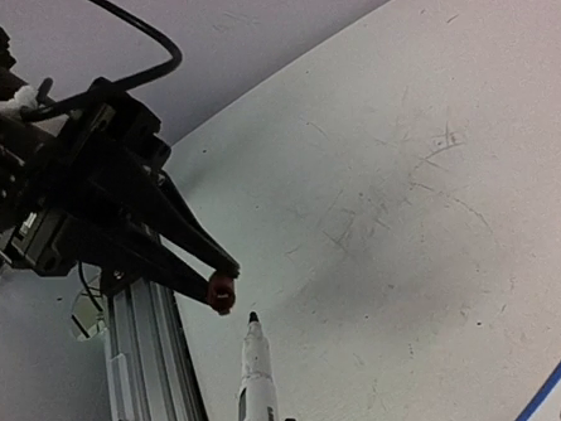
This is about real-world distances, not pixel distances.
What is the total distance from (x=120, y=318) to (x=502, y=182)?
0.442 m

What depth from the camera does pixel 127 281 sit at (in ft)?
1.694

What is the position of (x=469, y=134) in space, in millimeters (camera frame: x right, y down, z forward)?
(197, -80, 420)

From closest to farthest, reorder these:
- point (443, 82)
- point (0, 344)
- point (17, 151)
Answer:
point (17, 151) < point (443, 82) < point (0, 344)

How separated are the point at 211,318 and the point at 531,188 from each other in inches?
13.23

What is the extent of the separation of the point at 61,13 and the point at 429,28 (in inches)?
21.38

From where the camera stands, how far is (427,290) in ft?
1.115

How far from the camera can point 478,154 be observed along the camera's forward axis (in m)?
0.398

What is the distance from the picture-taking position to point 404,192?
0.416m

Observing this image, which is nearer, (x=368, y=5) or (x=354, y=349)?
(x=354, y=349)

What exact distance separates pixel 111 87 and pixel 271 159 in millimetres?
369

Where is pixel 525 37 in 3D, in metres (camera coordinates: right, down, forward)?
(0.314, -0.224, 0.469)

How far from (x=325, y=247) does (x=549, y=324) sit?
0.719ft

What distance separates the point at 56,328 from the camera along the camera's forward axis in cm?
55.3

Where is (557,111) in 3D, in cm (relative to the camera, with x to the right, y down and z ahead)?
(28.6, -10.4, 37.9)

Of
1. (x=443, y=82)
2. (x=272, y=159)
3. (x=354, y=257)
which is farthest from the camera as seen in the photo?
(x=272, y=159)

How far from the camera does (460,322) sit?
310 mm

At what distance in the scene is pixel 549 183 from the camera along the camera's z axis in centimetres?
34.0

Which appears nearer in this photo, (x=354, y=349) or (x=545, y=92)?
(x=354, y=349)

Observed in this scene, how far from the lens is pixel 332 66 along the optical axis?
2.062ft

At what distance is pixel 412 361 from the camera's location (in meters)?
0.309

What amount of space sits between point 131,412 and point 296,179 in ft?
1.028

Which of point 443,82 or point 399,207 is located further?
point 443,82
